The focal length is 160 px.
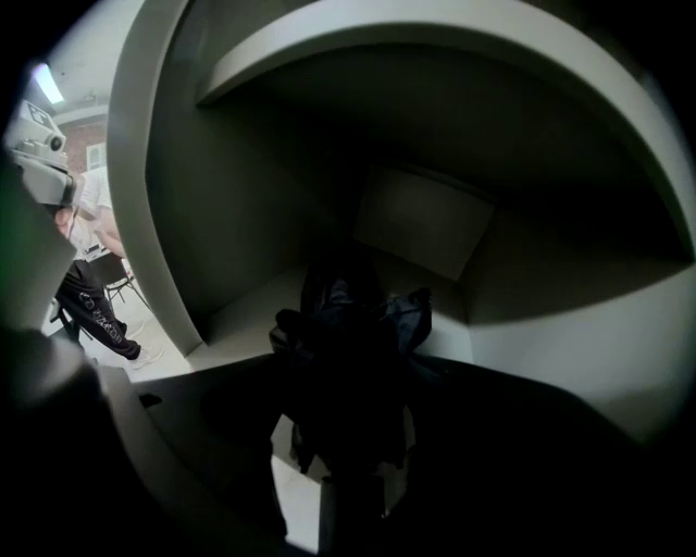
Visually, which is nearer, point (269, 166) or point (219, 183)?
point (219, 183)

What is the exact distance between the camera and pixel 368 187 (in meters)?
0.354

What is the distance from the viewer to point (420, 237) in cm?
35.0

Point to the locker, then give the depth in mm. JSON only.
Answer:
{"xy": [216, 218], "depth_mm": 116}

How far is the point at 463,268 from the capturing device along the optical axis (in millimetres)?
328

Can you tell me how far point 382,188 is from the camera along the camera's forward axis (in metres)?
0.342

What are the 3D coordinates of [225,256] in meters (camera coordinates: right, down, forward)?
(-0.116, -0.019, 0.137)

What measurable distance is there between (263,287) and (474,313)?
320 millimetres

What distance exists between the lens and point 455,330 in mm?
220

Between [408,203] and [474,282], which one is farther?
[408,203]

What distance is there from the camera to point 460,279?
337 millimetres

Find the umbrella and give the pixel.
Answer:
(355, 360)

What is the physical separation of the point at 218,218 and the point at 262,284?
0.334ft

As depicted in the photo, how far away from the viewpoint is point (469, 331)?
216mm

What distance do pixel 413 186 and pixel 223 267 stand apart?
0.365 m

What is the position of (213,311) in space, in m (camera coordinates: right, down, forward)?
(-0.142, 0.039, 0.145)

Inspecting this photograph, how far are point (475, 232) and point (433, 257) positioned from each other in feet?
0.357

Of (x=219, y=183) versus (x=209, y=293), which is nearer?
(x=219, y=183)

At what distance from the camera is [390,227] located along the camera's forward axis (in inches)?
14.61
